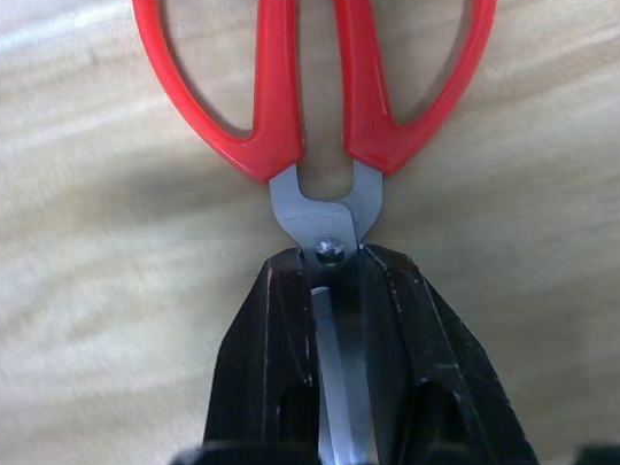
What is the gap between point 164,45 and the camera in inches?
4.29

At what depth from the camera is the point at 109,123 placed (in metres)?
0.115

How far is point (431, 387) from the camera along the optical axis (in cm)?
6.5

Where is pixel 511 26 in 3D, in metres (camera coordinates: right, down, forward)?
(0.050, -0.051, 0.112)

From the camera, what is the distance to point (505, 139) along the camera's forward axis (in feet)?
0.365

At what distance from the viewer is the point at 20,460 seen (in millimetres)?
112

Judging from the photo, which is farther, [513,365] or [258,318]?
[513,365]

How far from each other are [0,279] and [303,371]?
0.309ft

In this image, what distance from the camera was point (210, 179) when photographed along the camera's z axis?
0.113 meters

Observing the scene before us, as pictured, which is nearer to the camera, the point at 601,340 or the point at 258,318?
the point at 258,318

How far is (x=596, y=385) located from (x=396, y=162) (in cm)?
7.0

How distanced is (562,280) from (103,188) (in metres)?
0.115

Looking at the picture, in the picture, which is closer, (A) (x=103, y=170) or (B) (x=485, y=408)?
(B) (x=485, y=408)

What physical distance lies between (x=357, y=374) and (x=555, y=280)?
5.3 centimetres

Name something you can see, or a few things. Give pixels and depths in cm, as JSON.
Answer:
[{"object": "red-handled scissors", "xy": [278, 74], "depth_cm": 10.5}]

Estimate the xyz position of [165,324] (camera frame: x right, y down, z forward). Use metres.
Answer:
(-0.036, 0.023, 0.113)

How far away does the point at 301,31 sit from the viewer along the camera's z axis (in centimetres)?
10.9

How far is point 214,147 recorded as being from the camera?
10.8 centimetres
